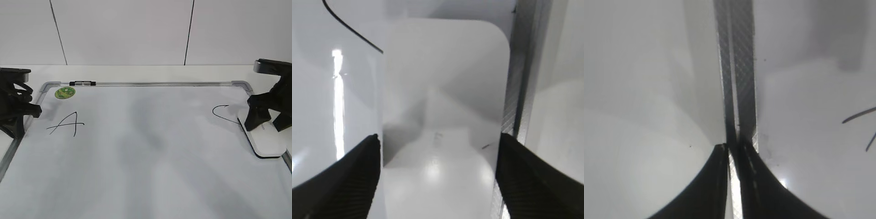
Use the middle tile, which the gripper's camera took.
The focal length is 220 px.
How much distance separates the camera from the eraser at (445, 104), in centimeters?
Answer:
10.7 centimeters
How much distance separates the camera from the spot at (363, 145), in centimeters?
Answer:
10.2 centimeters
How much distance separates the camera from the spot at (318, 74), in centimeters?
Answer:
16.0 centimeters
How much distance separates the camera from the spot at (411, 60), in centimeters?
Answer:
10.4 centimeters
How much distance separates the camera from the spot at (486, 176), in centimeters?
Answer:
11.6 centimeters
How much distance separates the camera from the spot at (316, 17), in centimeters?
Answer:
14.9 centimeters
